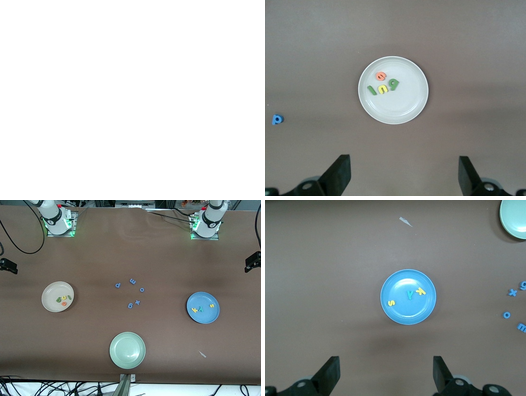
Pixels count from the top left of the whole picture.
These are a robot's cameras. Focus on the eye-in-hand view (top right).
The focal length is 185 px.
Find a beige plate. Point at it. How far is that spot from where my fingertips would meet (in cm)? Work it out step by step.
Where the fingertips would meet: pixel (406, 160), depth ≈ 16.4 cm
Beige plate: pixel (403, 107), depth ≈ 55.5 cm
Ahead = object depth - fingertip depth = 55.5 - 16.4 = 39.1 cm
Right of the fingertips ≈ -3.5 cm
Down from the fingertips ≈ -1.7 cm
Straight-line distance = √(ahead² + right² + down²) = √(39.1² + (-3.5)² + (-1.7)²) = 39.3 cm
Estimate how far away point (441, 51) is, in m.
0.523
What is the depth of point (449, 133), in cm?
58.2
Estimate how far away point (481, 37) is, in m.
0.516
